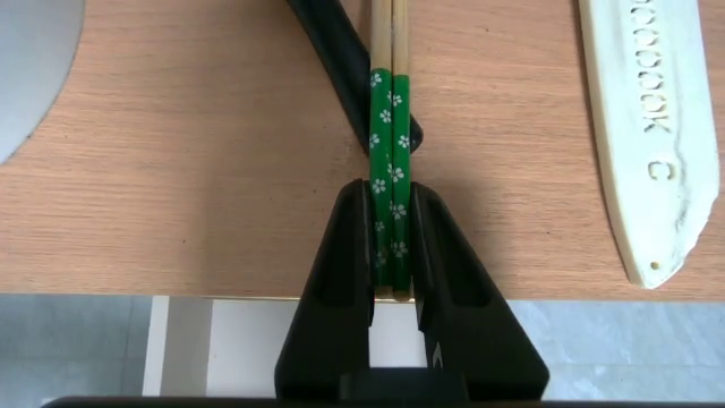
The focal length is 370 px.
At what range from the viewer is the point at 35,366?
0.897 meters

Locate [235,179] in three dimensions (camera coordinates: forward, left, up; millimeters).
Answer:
(161, 54, 10)

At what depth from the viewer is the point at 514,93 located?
18.1cm

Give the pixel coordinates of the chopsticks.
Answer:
(385, 125)

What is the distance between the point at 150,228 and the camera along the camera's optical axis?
0.504 ft

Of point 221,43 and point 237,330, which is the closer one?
point 221,43

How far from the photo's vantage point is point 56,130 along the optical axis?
155 mm

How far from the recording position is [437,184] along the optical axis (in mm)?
166

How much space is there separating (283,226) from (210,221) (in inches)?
1.22

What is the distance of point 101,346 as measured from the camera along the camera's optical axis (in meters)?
0.906

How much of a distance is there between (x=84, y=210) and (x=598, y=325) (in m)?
1.138

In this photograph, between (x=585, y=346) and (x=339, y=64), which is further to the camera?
(x=585, y=346)

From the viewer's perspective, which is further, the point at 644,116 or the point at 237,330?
the point at 237,330

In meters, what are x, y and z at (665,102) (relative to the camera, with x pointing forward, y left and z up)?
(0.171, -0.142, 0.046)

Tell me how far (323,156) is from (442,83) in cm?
6.9

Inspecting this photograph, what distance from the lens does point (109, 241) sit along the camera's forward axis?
0.151 metres

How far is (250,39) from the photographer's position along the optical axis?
0.550ft
